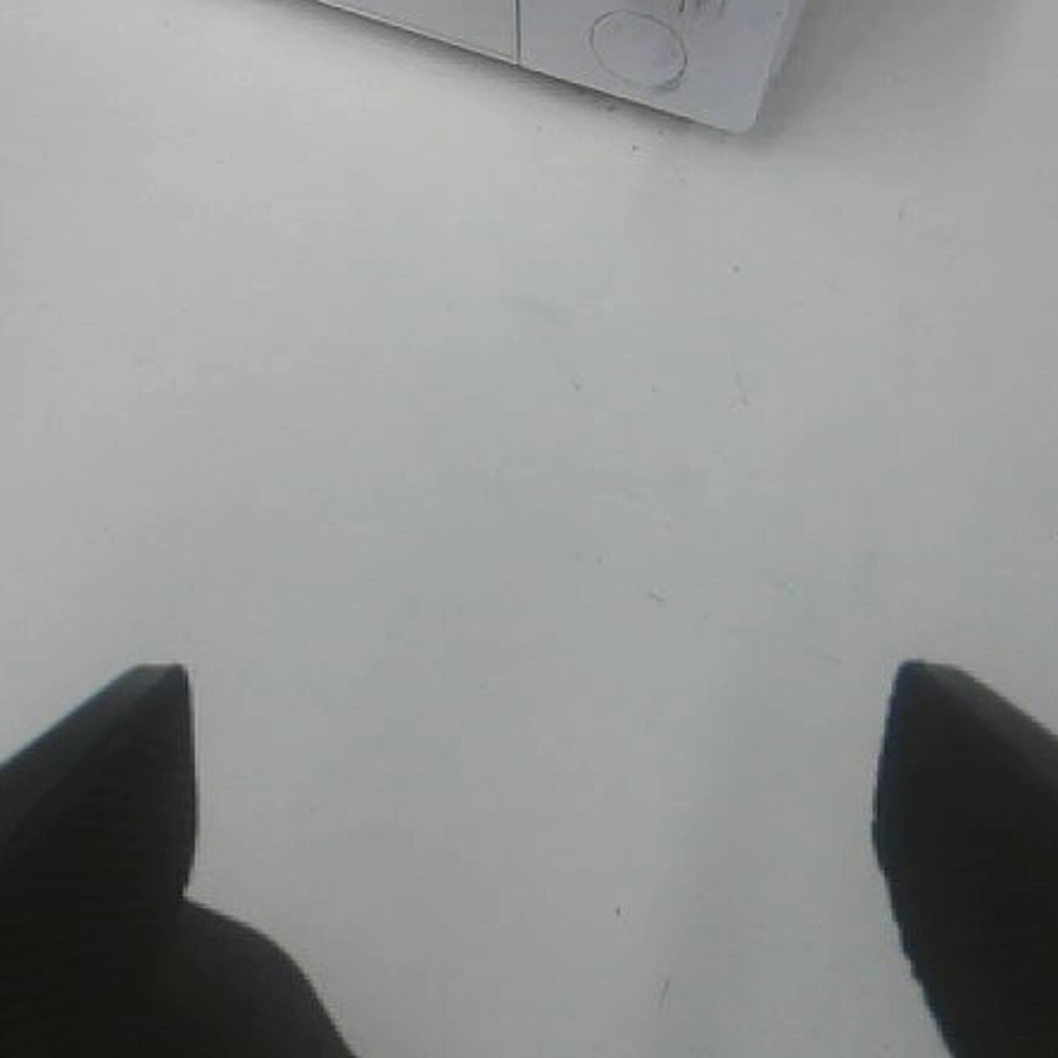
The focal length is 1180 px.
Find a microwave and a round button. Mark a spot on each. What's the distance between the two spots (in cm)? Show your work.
Microwave: at (671, 13), depth ≈ 40.4 cm
Round button: at (640, 48), depth ≈ 42.6 cm
Gap in the image plane ≈ 1.0 cm
Depth gap = 42.6 − 40.4 = 2.2 cm
Total distance = √(gap in the image plane² + depth gap²) = √(1.0² + 2.2²) = 2.4 cm
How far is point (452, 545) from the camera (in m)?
0.404
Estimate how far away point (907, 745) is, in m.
0.114
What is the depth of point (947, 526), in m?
0.406
